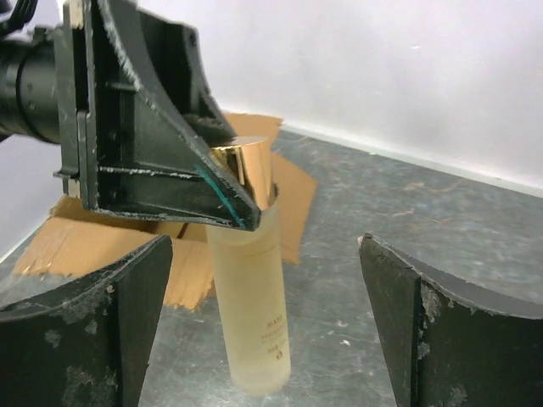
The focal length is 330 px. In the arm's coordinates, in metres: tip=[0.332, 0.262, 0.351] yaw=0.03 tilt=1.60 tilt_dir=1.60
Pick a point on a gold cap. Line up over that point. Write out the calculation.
Gold cap: pixel (246, 157)
Going straight down, the gripper lands at: (281, 305)
Error right in the picture ≈ -0.007 m
Error up in the picture ≈ 0.042 m
Picture right, in the arm's axes = (cos(yaw), sin(yaw)) = (cos(0.03), sin(0.03)) = (1.000, 0.030)
Picture up, in the arm's axes = (-sin(yaw), cos(yaw)) = (-0.030, 1.000)
Move = error right · picture right + error up · picture up = -0.007 · (1.000, 0.030) + 0.042 · (-0.030, 1.000) = (-0.008, 0.042) m
Target = tip + move = (0.332, 0.262) + (-0.008, 0.042) = (0.324, 0.304) m
Distance to move = √((-0.008)² + 0.042²) = 0.043 m
Lined up to begin with (within 0.02 m)? 0.043 ≥ 0.02, so no
